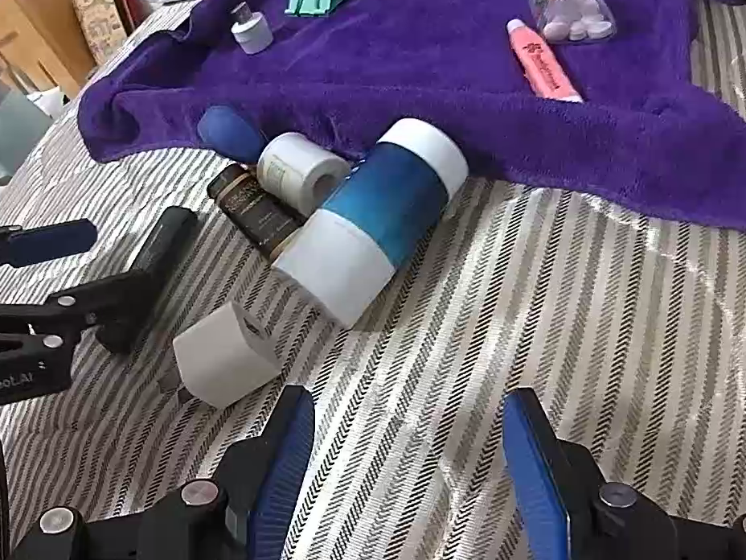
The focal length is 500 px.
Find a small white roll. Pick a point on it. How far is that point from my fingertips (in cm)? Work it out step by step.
Where the fingertips would meet: pixel (413, 409), depth ≈ 12.9 cm
Small white roll: pixel (293, 166), depth ≈ 19.1 cm
Forward = object depth − fingertip depth = 19.1 − 12.9 = 6.2 cm
Right of the fingertips ≈ -4.7 cm
Down from the fingertips ≈ -7.9 cm
Total distance = √(forward² + right² + down²) = √(6.2² + (-4.7)² + (-7.9)²) = 11.1 cm
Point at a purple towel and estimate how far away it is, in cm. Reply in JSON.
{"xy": [414, 43], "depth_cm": 25.5}
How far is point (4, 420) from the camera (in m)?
0.199
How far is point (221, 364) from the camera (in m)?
0.154
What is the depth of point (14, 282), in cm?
25.9
